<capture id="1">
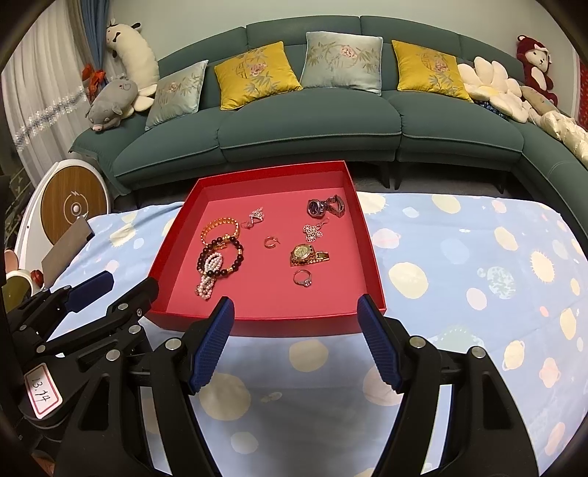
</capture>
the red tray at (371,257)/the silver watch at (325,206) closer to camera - the red tray
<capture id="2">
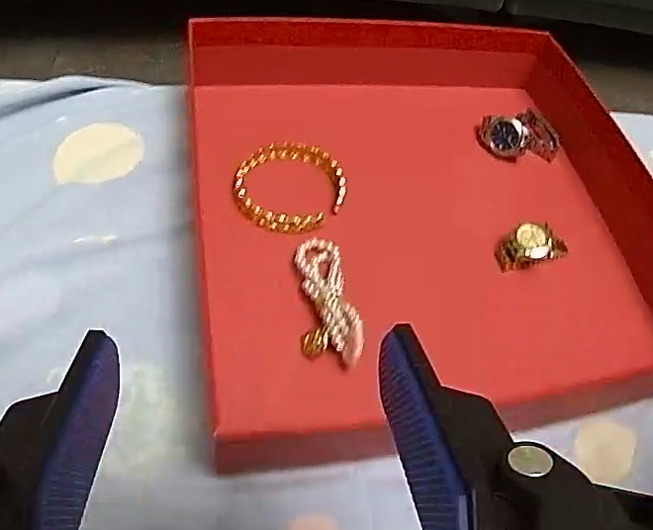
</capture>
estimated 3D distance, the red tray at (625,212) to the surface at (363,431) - 21.4 centimeters
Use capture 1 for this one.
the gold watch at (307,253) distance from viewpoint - 25.0 centimeters
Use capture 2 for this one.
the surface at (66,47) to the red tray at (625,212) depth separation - 64.6 centimeters
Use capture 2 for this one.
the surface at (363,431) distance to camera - 20.4 centimeters
